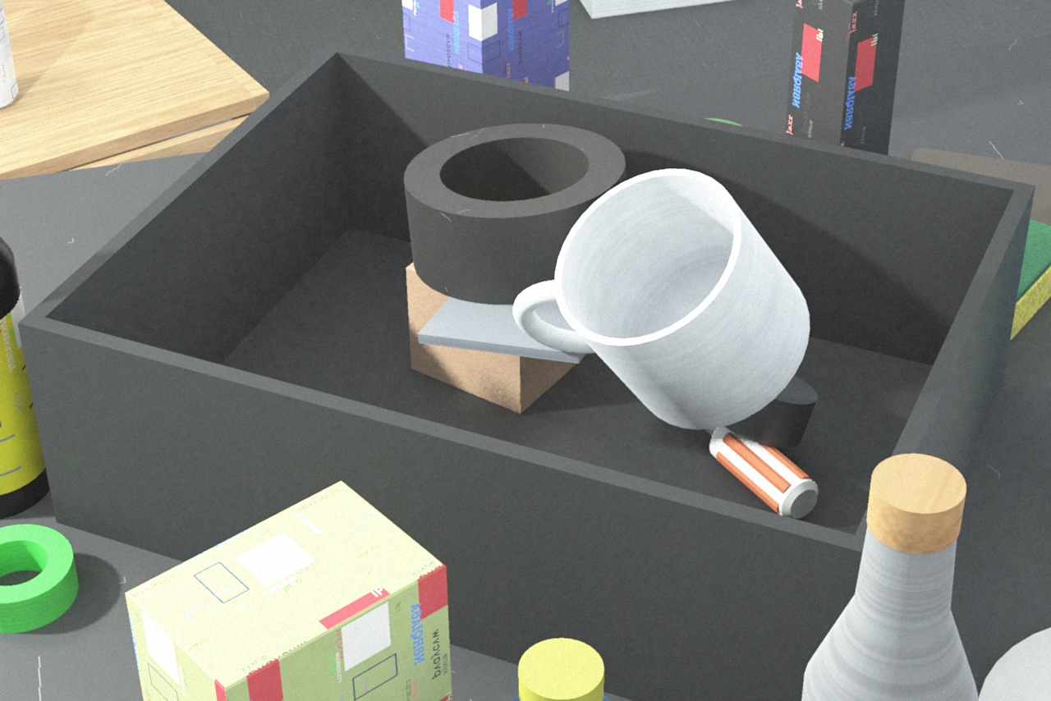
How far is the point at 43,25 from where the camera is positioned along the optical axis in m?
2.17

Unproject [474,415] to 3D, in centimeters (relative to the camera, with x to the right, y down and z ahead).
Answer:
(-2.7, 3.4, 104.2)

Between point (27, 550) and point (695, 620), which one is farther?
point (27, 550)

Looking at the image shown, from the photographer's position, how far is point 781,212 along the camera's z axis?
105.9 centimetres

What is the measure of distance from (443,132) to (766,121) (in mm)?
268

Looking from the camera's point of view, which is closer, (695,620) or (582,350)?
(695,620)

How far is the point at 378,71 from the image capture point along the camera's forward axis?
111.8 centimetres

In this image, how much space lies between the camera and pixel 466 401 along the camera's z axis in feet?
3.45

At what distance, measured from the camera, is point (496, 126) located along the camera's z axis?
3.463 ft

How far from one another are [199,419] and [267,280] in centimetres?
22.5

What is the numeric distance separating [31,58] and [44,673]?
1324 mm

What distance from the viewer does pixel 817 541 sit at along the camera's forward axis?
0.79 meters

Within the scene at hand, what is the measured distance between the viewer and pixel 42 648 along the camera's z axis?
35.82 inches

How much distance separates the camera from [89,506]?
37.89 inches

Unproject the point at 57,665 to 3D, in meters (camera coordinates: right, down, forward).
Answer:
(-0.211, 0.142, 0.901)

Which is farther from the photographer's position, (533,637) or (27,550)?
(27,550)

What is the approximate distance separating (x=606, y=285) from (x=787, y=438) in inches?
5.25

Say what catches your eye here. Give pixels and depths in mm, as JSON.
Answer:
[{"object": "screwdriver", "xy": [765, 473], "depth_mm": 968}]
